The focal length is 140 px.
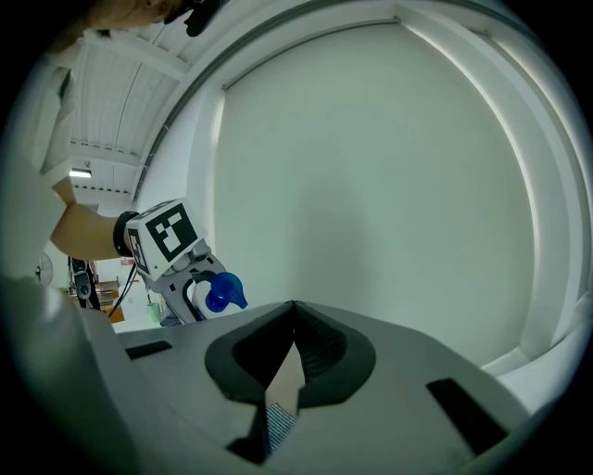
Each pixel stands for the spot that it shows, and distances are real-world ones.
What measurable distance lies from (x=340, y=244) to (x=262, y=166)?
0.465 m

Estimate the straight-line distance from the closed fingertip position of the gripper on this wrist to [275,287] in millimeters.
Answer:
458

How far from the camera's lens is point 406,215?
34.6 centimetres

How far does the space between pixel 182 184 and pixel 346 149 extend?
2.711ft

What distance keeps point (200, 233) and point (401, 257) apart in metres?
0.480

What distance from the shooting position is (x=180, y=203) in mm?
141

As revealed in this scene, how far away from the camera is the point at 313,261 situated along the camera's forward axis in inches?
18.52

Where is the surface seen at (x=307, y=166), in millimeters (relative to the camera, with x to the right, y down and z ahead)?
(42, -252, 487)

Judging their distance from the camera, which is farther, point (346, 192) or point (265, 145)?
point (265, 145)

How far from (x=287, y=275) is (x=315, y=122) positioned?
61.0cm

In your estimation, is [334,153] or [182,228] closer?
[182,228]

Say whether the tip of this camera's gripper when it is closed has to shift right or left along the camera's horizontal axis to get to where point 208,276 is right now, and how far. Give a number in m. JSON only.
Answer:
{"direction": "left", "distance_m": 0.133}

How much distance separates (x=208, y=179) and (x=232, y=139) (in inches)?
10.87

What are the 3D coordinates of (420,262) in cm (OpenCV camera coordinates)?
(36.1, 7.9, 32.4)

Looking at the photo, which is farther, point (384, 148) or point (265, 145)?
point (265, 145)

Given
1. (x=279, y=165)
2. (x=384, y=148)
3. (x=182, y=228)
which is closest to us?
(x=182, y=228)

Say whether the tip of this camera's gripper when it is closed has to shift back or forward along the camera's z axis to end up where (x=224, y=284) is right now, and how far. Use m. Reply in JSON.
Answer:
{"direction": "forward", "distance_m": 0.043}

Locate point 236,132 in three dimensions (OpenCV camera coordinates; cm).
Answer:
(-34.6, -60.3, 68.1)

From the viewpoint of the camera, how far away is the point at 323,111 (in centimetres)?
45.7

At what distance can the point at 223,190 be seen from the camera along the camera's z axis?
68.9 cm

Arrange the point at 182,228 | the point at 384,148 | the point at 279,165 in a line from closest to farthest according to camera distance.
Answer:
the point at 182,228 < the point at 384,148 < the point at 279,165

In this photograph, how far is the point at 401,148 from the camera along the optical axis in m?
0.344

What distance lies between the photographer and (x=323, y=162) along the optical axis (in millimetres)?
459

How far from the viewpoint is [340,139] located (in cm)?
43.1

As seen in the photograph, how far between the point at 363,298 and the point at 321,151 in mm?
522

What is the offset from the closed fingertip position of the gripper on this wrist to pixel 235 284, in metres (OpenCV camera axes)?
(-0.064, 0.006, 0.048)

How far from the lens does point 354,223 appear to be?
0.415 m
